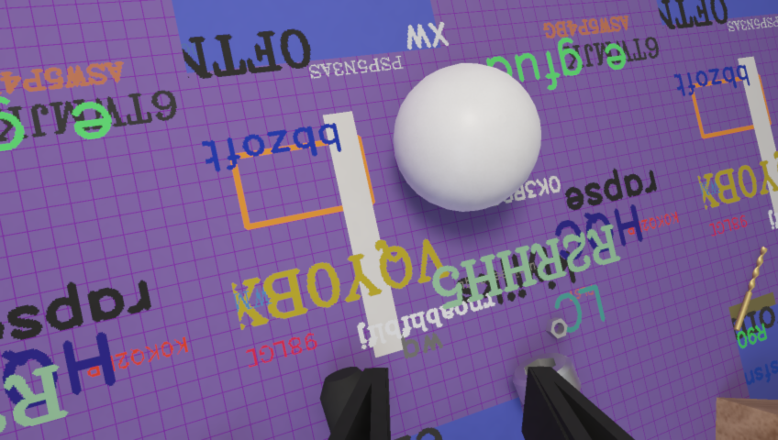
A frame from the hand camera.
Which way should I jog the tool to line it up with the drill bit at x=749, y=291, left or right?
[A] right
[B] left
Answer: A
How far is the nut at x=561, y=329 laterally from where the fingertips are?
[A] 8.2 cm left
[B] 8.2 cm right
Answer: B
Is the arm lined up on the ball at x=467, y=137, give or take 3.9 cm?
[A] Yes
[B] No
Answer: B
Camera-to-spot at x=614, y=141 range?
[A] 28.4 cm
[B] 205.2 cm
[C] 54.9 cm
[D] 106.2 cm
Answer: A
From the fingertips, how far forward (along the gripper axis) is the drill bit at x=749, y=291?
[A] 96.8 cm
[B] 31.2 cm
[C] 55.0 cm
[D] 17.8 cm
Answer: D
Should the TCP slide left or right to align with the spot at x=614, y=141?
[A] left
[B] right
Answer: B
